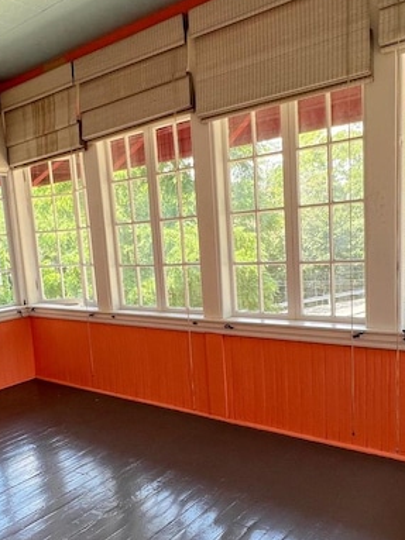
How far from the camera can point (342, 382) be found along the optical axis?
3017 millimetres

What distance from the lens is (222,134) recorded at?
135 inches

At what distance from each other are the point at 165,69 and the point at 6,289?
277cm

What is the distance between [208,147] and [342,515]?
2397mm

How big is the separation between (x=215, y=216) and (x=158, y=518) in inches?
78.4

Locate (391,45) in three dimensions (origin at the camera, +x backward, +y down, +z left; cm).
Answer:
(-267, -112, -94)

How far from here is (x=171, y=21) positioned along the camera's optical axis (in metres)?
3.44

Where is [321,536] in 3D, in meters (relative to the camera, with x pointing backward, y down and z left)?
(-2.19, 1.24, -0.54)

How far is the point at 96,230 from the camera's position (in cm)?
422

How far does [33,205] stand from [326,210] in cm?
318

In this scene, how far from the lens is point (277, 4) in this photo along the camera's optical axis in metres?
2.98

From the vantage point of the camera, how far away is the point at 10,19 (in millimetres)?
3418

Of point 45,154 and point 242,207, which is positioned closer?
point 242,207

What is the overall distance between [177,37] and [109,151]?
110 cm

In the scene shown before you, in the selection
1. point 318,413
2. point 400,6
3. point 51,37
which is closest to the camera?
point 400,6

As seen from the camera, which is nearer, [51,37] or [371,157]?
[371,157]

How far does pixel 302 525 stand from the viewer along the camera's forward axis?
7.47 feet

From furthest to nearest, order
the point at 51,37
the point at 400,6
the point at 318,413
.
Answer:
the point at 51,37, the point at 318,413, the point at 400,6

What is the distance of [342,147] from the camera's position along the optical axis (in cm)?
302

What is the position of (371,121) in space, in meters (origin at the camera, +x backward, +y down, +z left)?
(-2.81, -0.78, -0.90)

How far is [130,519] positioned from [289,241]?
6.37 feet

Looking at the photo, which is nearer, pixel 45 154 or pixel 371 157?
pixel 371 157

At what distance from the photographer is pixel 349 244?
9.97 ft
